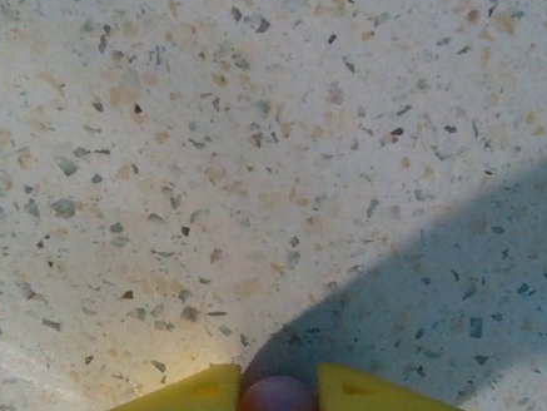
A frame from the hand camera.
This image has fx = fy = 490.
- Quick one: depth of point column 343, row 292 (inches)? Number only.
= 3.7
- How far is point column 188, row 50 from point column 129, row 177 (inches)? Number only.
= 0.9
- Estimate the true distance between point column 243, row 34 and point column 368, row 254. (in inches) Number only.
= 1.8
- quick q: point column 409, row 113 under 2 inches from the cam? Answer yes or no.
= no
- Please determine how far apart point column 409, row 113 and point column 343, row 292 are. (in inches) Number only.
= 1.4
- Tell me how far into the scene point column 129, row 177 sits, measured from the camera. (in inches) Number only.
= 3.3
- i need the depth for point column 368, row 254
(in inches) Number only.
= 3.7
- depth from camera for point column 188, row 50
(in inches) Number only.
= 3.2
